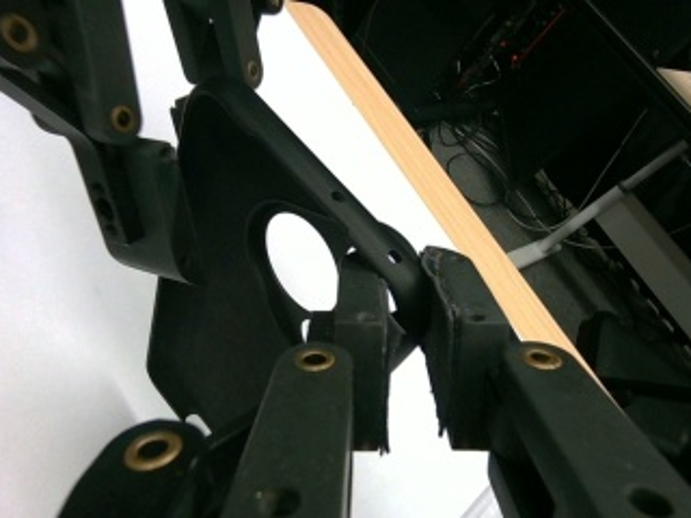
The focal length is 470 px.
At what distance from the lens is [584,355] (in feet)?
2.857

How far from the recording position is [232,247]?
0.130 m

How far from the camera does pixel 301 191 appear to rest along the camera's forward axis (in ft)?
0.329

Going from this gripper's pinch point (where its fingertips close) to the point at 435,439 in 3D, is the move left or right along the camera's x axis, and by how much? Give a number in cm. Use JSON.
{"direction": "right", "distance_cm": 4.8}

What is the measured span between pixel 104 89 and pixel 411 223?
36.0 centimetres

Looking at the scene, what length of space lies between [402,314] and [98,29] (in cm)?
7.7

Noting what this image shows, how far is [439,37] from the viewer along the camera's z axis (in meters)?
1.487

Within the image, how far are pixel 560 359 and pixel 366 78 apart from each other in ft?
1.834

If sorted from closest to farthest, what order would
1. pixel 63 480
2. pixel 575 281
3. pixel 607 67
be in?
1. pixel 63 480
2. pixel 607 67
3. pixel 575 281

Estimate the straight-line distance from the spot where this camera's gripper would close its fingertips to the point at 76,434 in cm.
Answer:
19.5

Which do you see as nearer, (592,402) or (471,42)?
(592,402)

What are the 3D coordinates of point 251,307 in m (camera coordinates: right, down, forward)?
(-0.027, 0.014, 0.135)

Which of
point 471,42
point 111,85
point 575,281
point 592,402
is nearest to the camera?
point 592,402

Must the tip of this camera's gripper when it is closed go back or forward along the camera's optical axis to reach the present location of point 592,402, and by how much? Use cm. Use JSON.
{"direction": "back", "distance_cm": 5.2}

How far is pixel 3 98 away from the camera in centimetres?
30.0

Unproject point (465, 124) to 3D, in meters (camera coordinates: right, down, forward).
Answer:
(0.515, -0.579, 1.991)

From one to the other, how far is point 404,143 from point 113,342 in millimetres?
386

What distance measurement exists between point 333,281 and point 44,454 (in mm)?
199

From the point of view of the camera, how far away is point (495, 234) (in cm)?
166.9

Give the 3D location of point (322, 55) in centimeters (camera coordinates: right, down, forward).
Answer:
(-2.6, -24.0, 55.1)

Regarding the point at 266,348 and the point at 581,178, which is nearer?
the point at 266,348

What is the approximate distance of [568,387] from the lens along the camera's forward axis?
0.207ft

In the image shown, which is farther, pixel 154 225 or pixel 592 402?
pixel 154 225

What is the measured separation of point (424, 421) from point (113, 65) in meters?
0.292

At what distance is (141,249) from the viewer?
0.115 meters

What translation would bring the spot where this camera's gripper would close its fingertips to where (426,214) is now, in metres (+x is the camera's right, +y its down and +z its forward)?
(0.066, -0.051, 0.339)

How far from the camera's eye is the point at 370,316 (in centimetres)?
8.0
